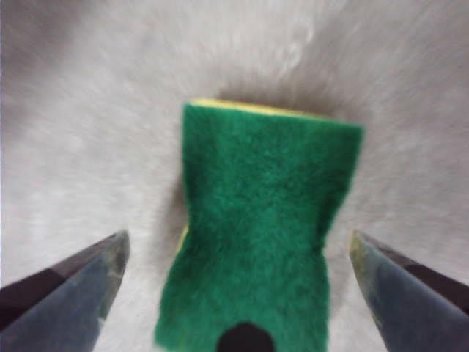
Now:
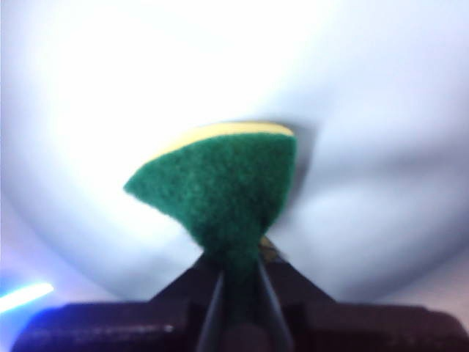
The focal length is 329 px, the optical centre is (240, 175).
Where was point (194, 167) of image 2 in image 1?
moved
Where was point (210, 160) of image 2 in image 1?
moved
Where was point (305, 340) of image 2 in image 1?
on the gripper
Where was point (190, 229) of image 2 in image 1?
moved
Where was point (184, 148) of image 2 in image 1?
moved
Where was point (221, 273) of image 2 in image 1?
moved
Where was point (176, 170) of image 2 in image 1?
moved
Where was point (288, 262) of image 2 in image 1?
on the gripper
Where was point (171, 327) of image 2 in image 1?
on the gripper
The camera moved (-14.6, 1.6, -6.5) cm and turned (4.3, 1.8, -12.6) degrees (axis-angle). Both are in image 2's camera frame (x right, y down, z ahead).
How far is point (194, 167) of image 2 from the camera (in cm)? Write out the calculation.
Match in image 1: it moved, so can't triangulate
Depth ≈ 11.6 cm
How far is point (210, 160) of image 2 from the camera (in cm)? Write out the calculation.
Match in image 1: it moved, so can't triangulate
Depth ≈ 11.7 cm
